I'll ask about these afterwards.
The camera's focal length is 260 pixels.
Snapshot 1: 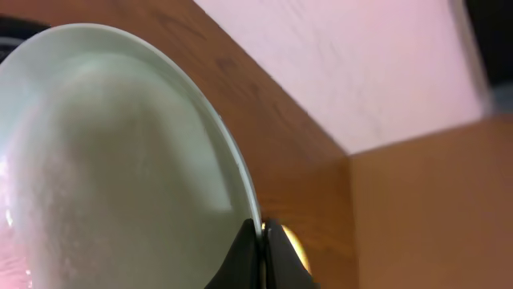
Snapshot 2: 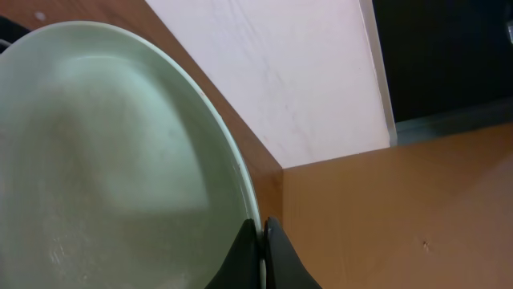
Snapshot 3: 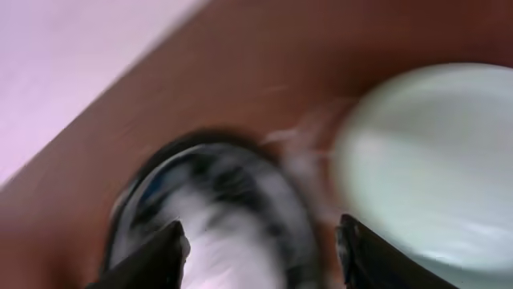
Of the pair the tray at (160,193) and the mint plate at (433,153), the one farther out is the tray.
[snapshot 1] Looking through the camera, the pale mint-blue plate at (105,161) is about 11.7 centimetres away.
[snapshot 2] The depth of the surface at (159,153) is 11.9 centimetres.
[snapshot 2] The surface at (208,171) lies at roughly 11.3 centimetres from the camera.
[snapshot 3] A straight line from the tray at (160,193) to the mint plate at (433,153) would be 36.4 centimetres long.
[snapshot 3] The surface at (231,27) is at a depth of 43.3 centimetres.
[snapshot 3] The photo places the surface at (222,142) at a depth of 37.6 centimetres.
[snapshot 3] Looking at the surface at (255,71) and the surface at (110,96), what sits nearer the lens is the surface at (255,71).
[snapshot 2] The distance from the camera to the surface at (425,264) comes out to 57.6 centimetres.
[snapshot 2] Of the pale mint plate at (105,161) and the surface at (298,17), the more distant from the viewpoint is the surface at (298,17).
